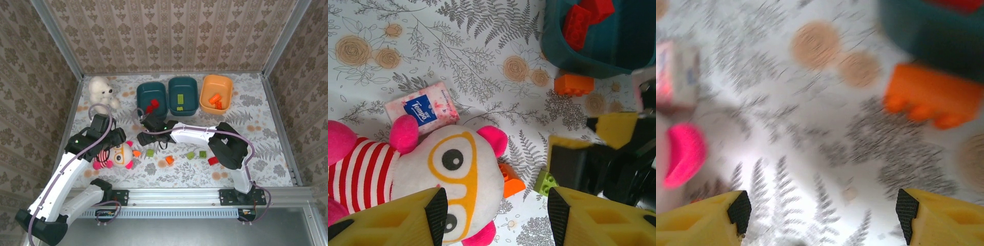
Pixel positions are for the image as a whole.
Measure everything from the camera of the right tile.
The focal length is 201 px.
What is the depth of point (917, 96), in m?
0.11
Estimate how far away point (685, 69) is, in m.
0.17
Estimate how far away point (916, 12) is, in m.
0.08
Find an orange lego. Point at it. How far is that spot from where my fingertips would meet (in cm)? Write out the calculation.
Where the fingertips would meet: at (824, 198), depth ≈ 9.3 cm
Orange lego: at (933, 95), depth ≈ 10.7 cm
Forward = object depth - fingertip depth = 10.7 - 9.3 = 1.4 cm
Right of the fingertips ≈ 5.9 cm
Down from the fingertips ≈ -5.1 cm
Total distance = sqrt(forward^2 + right^2 + down^2) = sqrt(1.4^2 + 5.9^2 + (-5.1)^2) = 7.9 cm
